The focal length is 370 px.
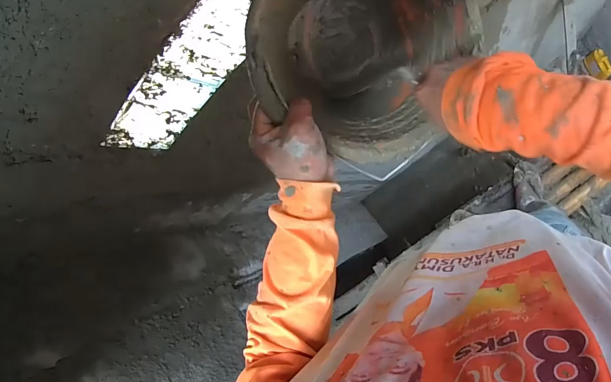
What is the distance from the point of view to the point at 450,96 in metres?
0.265

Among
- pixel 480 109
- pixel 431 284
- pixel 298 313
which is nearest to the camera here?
pixel 480 109

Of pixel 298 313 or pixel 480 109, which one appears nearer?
pixel 480 109

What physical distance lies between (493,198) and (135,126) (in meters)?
1.098

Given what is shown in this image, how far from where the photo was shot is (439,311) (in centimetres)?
26.0

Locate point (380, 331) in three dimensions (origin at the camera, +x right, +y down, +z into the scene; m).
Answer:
(0.052, 0.104, 0.251)

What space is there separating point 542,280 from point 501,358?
0.398ft

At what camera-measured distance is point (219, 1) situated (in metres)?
0.519

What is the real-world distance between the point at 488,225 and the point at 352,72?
28.8 cm

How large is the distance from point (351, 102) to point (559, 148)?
1.014 ft

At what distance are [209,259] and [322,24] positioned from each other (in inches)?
40.48

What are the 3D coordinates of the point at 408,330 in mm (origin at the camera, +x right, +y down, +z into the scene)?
(73, 103, 248)

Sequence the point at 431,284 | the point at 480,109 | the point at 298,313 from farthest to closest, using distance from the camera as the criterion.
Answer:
the point at 298,313, the point at 431,284, the point at 480,109

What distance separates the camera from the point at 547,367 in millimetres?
139

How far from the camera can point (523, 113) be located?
21.1cm

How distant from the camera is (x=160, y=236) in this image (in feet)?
3.762

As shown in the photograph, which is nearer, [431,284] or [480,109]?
[480,109]

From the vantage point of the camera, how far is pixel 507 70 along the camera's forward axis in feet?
0.752

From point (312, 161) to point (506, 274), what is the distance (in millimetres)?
205

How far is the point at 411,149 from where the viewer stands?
385mm

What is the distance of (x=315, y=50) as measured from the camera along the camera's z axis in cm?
48.7

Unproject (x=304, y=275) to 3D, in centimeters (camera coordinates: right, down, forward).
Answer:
(-0.2, 8.3, 35.4)
